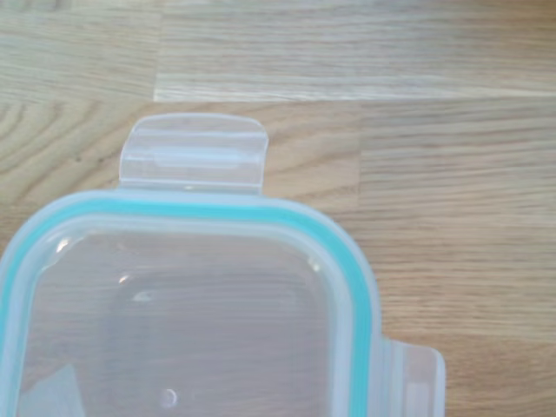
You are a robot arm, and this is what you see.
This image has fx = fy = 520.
I need to know: is point column 332, row 142 over 10 cm from the camera? Return a boolean.
true
Please tell me the depth of the lid @ column 174, row 305 as seen from the camera. (Unit: centimeters) Digits only.
22.6
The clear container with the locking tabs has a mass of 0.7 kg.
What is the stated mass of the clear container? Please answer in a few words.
0.7 kg
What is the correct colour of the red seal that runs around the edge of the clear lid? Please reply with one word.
Turquoise
What distance is there between point column 154, row 268 and point column 168, row 354, in centimeters? Digits only.
3.7
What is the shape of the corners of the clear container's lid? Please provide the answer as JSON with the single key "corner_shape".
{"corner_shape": "rounded"}
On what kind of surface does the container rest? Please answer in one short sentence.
It rests on a light brown surface with a wood grain.
Give an estimate of the distance between the lid @ column 174, row 305 and point column 239, row 145. (Unit: centimeters) Digits only.
7.7
